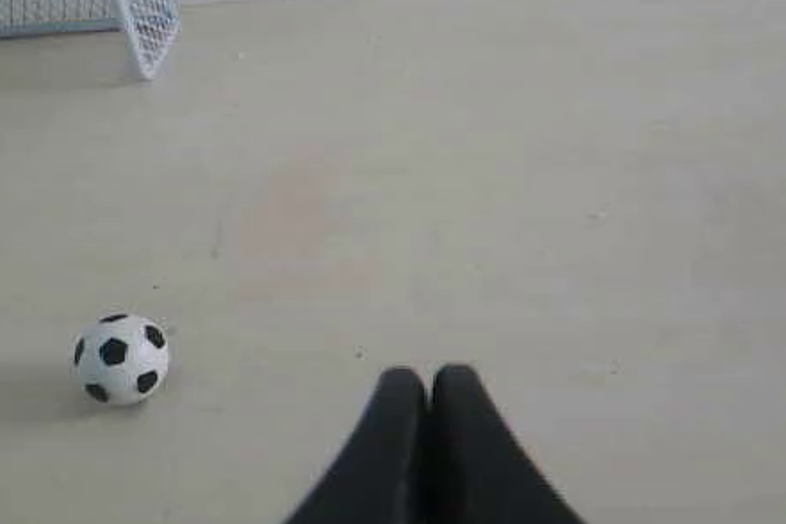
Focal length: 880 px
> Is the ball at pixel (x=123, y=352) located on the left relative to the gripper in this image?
Yes.
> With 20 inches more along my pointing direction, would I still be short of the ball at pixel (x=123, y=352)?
No.
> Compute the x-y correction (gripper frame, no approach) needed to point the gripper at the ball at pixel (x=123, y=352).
Left 4.6 inches and down 4.1 inches.
